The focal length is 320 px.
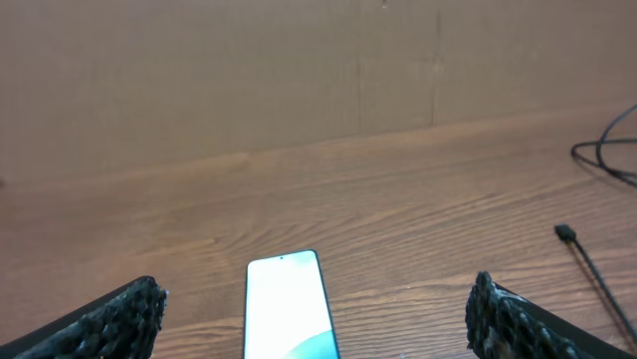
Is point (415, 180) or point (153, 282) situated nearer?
point (153, 282)

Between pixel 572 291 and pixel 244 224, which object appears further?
pixel 244 224

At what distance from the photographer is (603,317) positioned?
0.260m

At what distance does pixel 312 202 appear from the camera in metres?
0.445

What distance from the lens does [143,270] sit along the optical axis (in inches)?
14.16

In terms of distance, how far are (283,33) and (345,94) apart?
0.151m

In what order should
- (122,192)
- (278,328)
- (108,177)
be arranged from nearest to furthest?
1. (278,328)
2. (122,192)
3. (108,177)

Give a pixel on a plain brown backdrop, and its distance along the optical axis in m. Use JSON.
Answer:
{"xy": [200, 80], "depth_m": 0.551}

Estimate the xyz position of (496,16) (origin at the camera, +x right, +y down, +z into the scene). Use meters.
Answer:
(0.313, -0.290, 0.569)

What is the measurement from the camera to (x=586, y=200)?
390 millimetres

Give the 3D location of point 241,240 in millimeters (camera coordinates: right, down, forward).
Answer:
(-94, 73, 388)

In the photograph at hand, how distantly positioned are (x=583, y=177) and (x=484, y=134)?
17.9cm

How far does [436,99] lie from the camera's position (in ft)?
2.046

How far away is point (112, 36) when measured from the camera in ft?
1.652

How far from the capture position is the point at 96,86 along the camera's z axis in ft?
1.747

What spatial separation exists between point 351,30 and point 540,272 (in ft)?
1.468

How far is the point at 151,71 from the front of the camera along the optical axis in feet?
1.751

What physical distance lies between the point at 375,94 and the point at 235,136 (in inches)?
10.73
